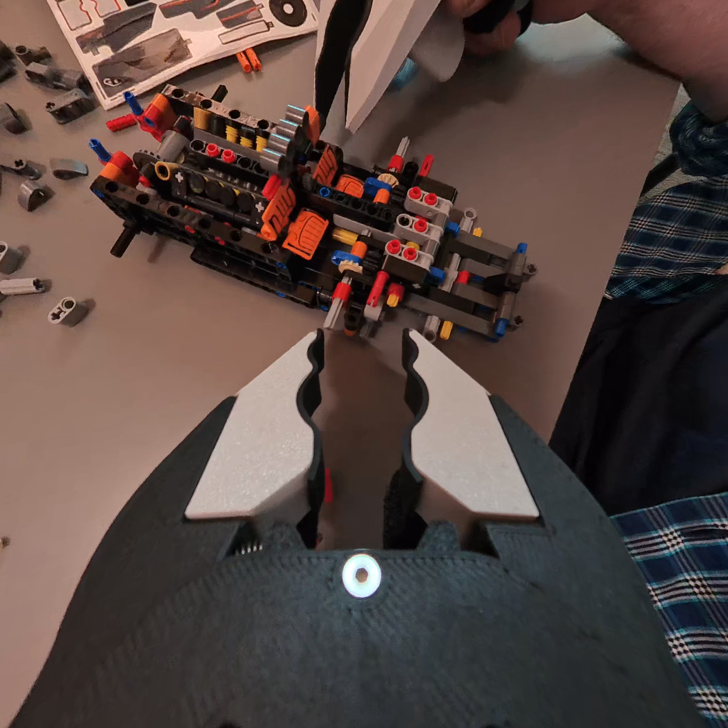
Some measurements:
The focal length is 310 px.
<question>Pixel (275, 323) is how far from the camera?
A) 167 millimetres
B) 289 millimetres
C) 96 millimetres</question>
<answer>A</answer>
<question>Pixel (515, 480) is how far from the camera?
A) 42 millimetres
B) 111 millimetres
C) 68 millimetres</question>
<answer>C</answer>
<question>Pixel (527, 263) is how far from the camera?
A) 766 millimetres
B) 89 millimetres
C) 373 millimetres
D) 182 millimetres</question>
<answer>D</answer>
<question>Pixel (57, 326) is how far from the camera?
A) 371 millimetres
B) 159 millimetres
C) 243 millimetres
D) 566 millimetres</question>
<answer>B</answer>
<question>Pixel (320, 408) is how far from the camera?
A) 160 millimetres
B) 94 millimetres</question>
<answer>A</answer>
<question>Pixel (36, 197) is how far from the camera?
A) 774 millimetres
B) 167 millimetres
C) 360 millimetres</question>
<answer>B</answer>
